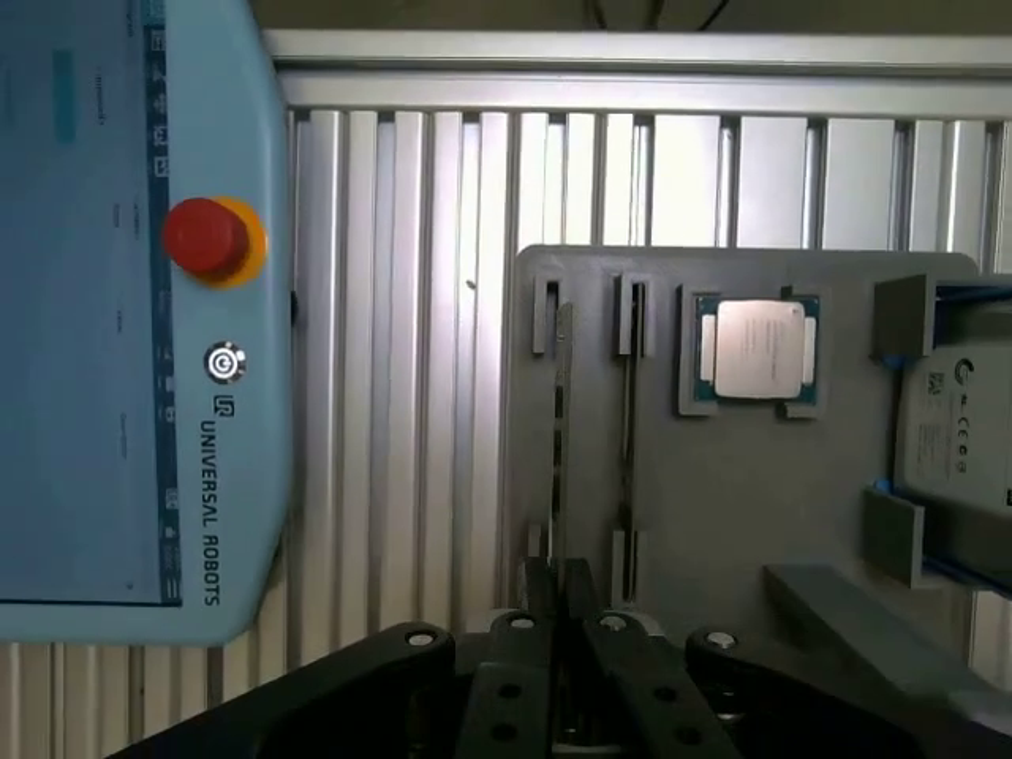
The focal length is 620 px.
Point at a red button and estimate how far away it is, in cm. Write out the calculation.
Location: (206, 237)
Edges: (188, 272), (221, 205)
Size in pixels = √((221 - 188)² + (272 - 205)²) = 75 px
Real size ≈ 2.8 cm
Distance from the camera = focal length × real size / size in pixels = 620 × 2.8 / 75 = 23.1 cm
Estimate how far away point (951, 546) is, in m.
0.24
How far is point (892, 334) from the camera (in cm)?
26.1
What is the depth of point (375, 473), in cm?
30.0
